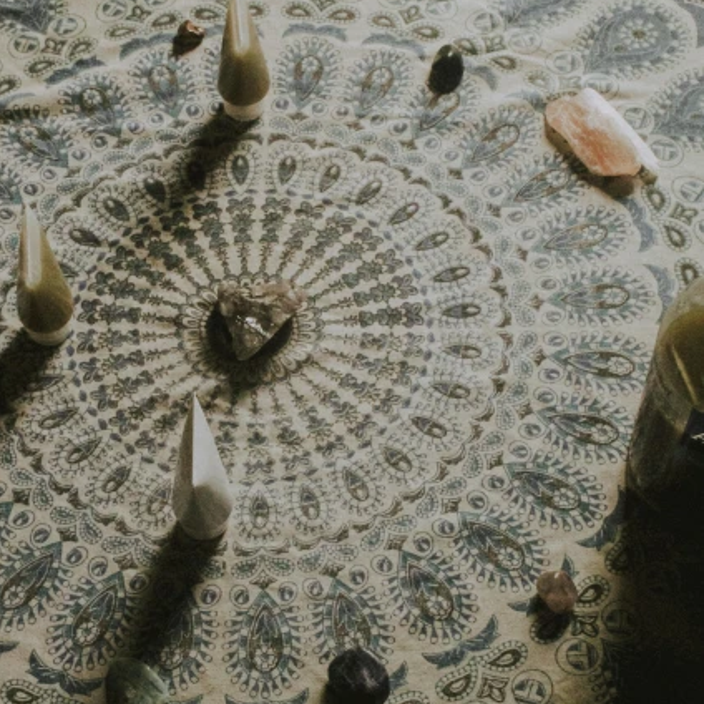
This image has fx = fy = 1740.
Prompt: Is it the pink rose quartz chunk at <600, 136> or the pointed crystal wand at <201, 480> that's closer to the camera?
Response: It's the pointed crystal wand.

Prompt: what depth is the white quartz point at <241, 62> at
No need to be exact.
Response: I'd say 101 cm.

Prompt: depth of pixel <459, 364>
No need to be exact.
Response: I'd estimate 96 cm.

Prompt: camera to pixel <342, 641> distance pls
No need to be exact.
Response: Around 88 cm.

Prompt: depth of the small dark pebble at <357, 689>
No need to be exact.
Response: Looks like 86 cm.

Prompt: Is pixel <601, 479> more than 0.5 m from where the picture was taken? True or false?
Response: true

